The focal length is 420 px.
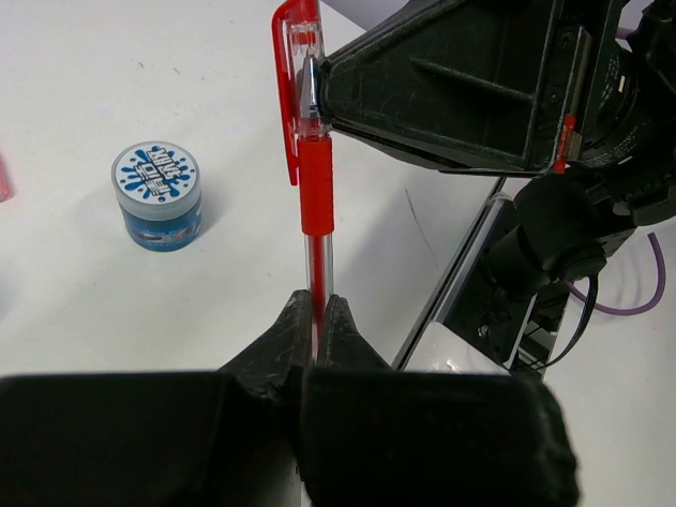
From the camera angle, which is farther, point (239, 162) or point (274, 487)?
point (239, 162)

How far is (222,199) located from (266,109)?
13.6 cm

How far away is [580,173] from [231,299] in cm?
30.1

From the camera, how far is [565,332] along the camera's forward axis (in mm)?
449

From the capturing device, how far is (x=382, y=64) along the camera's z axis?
12.4 centimetres

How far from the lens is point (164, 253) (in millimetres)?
365

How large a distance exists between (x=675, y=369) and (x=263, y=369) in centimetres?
55.9

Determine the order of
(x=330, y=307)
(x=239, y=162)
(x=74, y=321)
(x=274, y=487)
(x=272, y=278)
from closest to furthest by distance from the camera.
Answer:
(x=274, y=487), (x=330, y=307), (x=74, y=321), (x=272, y=278), (x=239, y=162)

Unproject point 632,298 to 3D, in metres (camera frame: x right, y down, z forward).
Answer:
(0.353, 0.054, 0.497)

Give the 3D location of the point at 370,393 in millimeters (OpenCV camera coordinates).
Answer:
(3, 11, 33)

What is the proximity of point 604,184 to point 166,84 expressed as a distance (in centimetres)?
42.8

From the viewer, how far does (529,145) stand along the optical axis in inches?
5.72

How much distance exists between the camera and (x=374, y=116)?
12.4 centimetres

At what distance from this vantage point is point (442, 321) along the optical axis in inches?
15.77

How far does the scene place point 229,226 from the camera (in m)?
0.40

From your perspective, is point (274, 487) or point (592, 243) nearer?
point (274, 487)

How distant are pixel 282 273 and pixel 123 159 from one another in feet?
0.52

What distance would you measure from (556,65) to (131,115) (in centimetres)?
40.7

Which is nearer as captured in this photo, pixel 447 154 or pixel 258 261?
pixel 447 154

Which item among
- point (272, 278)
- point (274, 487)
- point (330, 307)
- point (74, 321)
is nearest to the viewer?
point (274, 487)

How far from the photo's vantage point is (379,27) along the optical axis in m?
0.13

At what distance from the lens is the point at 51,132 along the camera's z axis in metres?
0.39

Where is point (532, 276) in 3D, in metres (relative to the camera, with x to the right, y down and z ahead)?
(0.183, 0.021, 0.394)
